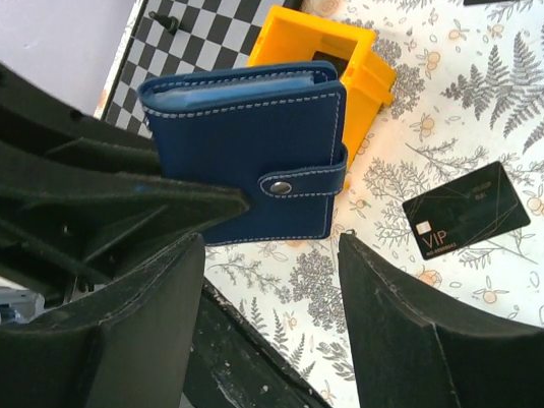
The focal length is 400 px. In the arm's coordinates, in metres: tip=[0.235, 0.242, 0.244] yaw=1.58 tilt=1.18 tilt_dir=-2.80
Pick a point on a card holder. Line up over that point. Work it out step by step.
Card holder: at (258, 130)
Where the gripper would land: (448, 259)
Error right in the image ≈ -0.002 m
Error up in the image ≈ 0.043 m
Image right, in the arm's axes = (cos(yaw), sin(yaw)) = (cos(1.58), sin(1.58)) = (-0.009, 1.000)
Image up, in the arm's axes = (-sin(yaw), cos(yaw)) = (-1.000, -0.009)
Move = error right * image right + error up * image up = -0.002 * (-0.009, 1.000) + 0.043 * (-1.000, -0.009) = (-0.043, -0.002) m
Goal = tip + move = (0.235, 0.242) + (-0.043, -0.002) = (0.192, 0.240) m
Length of the move = sqrt((-0.043)^2 + (-0.002)^2) = 0.043 m
Lined up before the move (within 0.02 m)? 0.043 >= 0.02, so no
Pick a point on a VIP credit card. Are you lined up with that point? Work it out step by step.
VIP credit card: at (475, 208)
Where the gripper would land: (448, 259)
Error right in the image ≈ 0.023 m
Error up in the image ≈ 0.040 m
Image right, in the arm's axes = (cos(yaw), sin(yaw)) = (cos(1.58), sin(1.58)) = (-0.009, 1.000)
Image up, in the arm's axes = (-sin(yaw), cos(yaw)) = (-1.000, -0.009)
Move = error right * image right + error up * image up = 0.023 * (-0.009, 1.000) + 0.040 * (-1.000, -0.009) = (-0.040, 0.023) m
Goal = tip + move = (0.235, 0.242) + (-0.040, 0.023) = (0.195, 0.265) m
Length of the move = sqrt((-0.040)^2 + 0.023^2) = 0.046 m
Lined up (within 0.02 m)? 0.046 >= 0.02, so no
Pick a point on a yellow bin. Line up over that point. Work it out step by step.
Yellow bin: at (292, 35)
Where the gripper would land: (448, 259)
Error right in the image ≈ -0.111 m
Error up in the image ≈ 0.216 m
Image right, in the arm's axes = (cos(yaw), sin(yaw)) = (cos(1.58), sin(1.58)) = (-0.009, 1.000)
Image up, in the arm's axes = (-sin(yaw), cos(yaw)) = (-1.000, -0.009)
Move = error right * image right + error up * image up = -0.111 * (-0.009, 1.000) + 0.216 * (-1.000, -0.009) = (-0.215, -0.113) m
Goal = tip + move = (0.235, 0.242) + (-0.215, -0.113) = (0.020, 0.129) m
Length of the move = sqrt((-0.215)^2 + (-0.113)^2) = 0.243 m
Lined up before the move (within 0.02 m)? 0.243 >= 0.02, so no
